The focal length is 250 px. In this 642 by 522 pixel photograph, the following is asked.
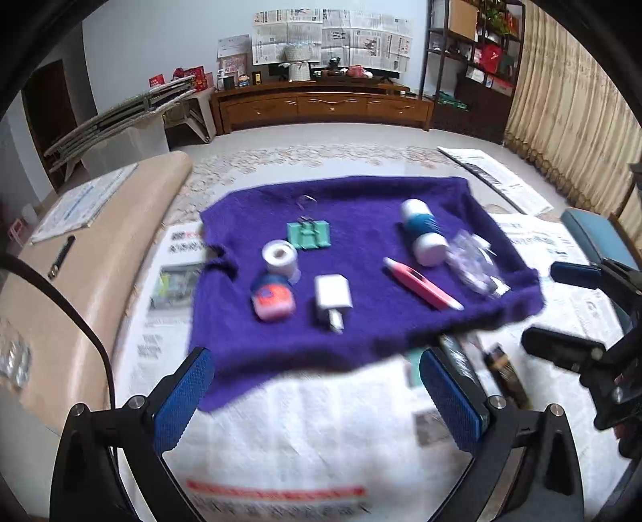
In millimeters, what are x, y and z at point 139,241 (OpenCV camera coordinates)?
(-232, -50, 260)

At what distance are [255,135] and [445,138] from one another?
1.598 metres

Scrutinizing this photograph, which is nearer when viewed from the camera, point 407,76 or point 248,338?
point 248,338

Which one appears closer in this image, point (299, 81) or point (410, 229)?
point (410, 229)

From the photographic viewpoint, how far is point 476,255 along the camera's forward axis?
0.701 ft

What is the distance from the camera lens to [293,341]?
0.165m

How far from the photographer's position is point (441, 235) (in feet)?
0.747

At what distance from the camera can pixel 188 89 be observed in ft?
3.508

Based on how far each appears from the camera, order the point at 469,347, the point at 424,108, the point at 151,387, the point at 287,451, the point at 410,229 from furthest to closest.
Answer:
the point at 424,108, the point at 410,229, the point at 469,347, the point at 151,387, the point at 287,451

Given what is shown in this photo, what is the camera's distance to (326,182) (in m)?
0.293

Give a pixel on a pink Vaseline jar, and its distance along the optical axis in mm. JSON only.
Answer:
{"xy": [272, 299], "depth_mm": 203}

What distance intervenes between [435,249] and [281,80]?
6.538 ft

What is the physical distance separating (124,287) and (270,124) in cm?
194.0

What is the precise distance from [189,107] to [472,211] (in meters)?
2.034

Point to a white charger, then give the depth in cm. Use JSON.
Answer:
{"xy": [333, 299], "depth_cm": 19.4}

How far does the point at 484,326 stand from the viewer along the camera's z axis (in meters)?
0.194

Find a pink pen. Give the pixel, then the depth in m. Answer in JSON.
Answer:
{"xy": [421, 289], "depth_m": 0.216}

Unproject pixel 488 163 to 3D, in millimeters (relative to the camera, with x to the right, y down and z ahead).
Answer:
(430, -293, 460)

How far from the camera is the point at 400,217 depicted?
11.69 inches

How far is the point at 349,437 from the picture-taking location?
15.4cm

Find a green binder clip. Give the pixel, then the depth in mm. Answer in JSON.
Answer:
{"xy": [308, 234], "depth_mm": 257}

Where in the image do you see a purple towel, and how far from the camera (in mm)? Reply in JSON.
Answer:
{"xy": [362, 209], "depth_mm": 305}

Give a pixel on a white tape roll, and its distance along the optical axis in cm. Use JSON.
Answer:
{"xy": [279, 257], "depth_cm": 21.9}
